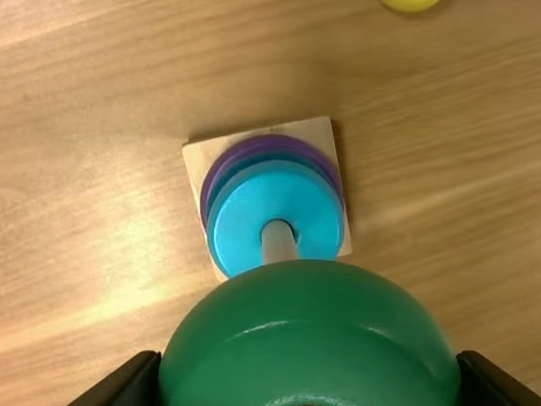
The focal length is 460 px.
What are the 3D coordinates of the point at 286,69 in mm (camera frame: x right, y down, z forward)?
(10, -76, 264)

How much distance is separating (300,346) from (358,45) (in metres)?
0.23

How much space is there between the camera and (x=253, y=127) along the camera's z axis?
271 mm

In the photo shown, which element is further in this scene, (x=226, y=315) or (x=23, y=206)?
(x=23, y=206)

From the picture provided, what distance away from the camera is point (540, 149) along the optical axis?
28.2 cm

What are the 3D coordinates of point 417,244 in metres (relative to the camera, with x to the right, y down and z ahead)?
(0.097, 0.028, 0.294)

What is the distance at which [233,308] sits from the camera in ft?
0.26

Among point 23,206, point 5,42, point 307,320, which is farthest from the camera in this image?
point 23,206

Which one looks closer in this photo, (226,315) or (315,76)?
(226,315)

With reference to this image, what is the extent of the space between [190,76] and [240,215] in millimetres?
102

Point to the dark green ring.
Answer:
(304, 360)

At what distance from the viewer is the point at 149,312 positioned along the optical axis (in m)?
0.30

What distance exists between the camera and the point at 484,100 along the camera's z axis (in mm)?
273

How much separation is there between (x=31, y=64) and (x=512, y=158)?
0.948 ft

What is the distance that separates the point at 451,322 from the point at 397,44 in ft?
0.62

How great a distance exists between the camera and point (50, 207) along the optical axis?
0.28m

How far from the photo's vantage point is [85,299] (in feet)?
0.96

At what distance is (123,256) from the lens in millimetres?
286

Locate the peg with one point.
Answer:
[279,242]
